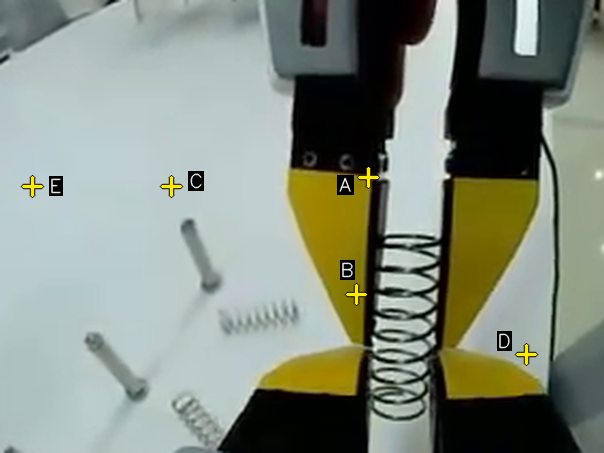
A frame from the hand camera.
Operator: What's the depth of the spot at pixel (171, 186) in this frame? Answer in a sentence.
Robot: It's 42 centimeters away.
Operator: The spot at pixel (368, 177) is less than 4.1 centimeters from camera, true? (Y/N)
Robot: N
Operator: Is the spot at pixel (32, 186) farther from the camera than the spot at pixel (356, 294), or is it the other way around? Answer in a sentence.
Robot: The spot at pixel (32, 186) is further away.
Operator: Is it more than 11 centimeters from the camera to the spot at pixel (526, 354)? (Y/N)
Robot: Y
